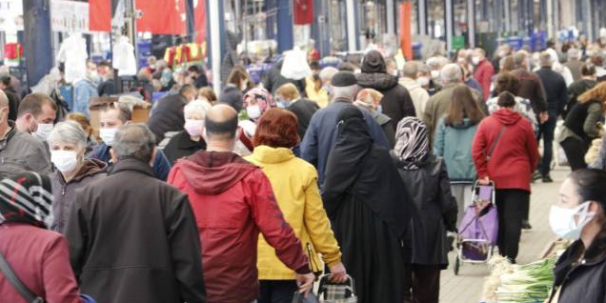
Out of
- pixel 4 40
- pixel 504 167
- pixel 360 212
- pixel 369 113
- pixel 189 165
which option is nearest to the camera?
pixel 189 165

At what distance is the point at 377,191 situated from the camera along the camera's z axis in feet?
26.5

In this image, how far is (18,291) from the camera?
4.96 m

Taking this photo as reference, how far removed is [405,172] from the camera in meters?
9.12

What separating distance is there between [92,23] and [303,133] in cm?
490

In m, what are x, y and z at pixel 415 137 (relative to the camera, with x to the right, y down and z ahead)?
(0.76, -0.09, 9.01)

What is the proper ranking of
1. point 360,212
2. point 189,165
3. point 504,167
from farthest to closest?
point 504,167, point 360,212, point 189,165

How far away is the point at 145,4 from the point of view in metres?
18.1

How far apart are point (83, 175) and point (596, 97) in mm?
8983

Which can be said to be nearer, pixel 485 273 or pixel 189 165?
pixel 189 165

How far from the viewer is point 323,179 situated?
9.33 meters

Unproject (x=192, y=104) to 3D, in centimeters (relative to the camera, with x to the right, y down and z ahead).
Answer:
(-83, -36, 1013)

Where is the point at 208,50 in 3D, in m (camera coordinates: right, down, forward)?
(-1.56, -1.67, 21.99)

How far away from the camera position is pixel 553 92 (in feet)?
62.2

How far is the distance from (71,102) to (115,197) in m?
14.3

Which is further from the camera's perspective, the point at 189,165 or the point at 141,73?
the point at 141,73

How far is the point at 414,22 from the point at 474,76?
2157 inches

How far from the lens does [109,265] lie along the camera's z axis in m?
5.90

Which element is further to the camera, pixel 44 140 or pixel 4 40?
pixel 4 40

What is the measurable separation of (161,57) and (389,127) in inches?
979

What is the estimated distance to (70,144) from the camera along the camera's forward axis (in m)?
7.26

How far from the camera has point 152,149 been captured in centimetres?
616

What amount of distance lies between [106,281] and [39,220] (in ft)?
2.98
